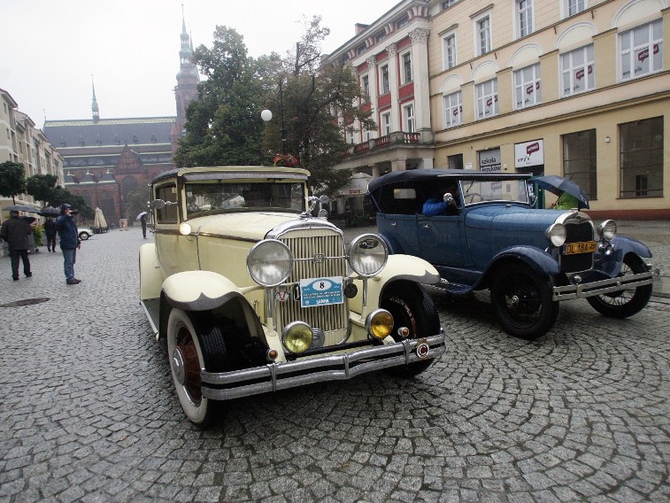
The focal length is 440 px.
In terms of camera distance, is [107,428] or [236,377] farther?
[107,428]

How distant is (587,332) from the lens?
4686mm

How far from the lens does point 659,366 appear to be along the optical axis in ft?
12.0

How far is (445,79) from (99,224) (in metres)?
40.9

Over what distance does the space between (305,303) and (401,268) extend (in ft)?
3.04

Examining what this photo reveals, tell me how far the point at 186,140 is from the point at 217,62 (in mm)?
5904

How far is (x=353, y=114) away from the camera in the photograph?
71.8ft

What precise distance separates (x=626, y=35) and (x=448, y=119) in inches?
410

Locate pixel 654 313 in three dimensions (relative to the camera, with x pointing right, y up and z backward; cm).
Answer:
(390, -75, -526)

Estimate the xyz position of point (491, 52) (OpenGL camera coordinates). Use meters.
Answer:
(8.13, 10.30, -22.63)

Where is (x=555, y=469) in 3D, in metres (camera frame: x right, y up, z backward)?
(1.22, -1.20, -2.40)

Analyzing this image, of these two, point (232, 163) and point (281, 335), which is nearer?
point (281, 335)

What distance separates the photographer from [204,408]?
2935mm

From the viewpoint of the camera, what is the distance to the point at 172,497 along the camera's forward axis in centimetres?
235

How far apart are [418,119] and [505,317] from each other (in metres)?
24.4

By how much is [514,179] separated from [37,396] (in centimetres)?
605

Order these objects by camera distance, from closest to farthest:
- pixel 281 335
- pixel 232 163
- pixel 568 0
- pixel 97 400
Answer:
pixel 281 335, pixel 97 400, pixel 568 0, pixel 232 163

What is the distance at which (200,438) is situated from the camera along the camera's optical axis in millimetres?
2954

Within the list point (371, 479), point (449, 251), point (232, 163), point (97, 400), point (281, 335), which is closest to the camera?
point (371, 479)

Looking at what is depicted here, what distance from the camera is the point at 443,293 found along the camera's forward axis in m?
6.89

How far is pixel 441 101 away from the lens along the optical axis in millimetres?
26589

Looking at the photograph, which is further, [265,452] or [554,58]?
[554,58]

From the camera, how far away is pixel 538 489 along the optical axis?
7.35 feet
